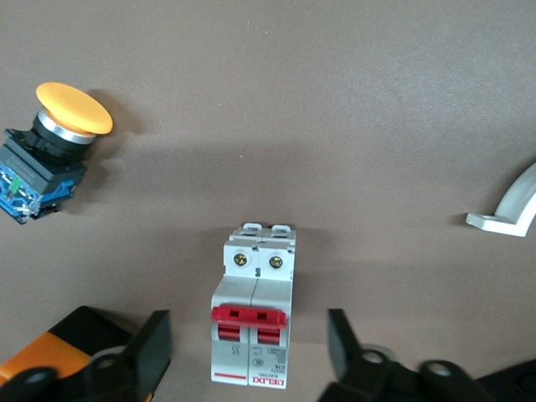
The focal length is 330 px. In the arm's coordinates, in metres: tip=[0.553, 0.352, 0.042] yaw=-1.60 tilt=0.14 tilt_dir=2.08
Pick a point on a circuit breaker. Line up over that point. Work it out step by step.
Circuit breaker: at (253, 314)
Where the gripper would land: (248, 320)
Gap right in the image: about 0.007 m
Gap up in the image: about 0.018 m
Image right, in the arm's axes = (cos(yaw), sin(yaw)) = (cos(-1.60), sin(-1.60)) = (-0.029, -1.000)
Image up, in the arm's axes = (-sin(yaw), cos(yaw)) = (1.000, -0.029)
Move = gap right * image right + gap up * image up = 0.007 * (-0.029, -1.000) + 0.018 * (1.000, -0.029) = (0.018, -0.008) m
Target = tip + move = (0.553, 0.352) + (0.018, -0.008) = (0.571, 0.344) m
Distance to move = sqrt(0.018^2 + (-0.008)^2) = 0.01970 m
Lined up before the move (within 0.02 m)? 0.01970 < 0.02, so yes
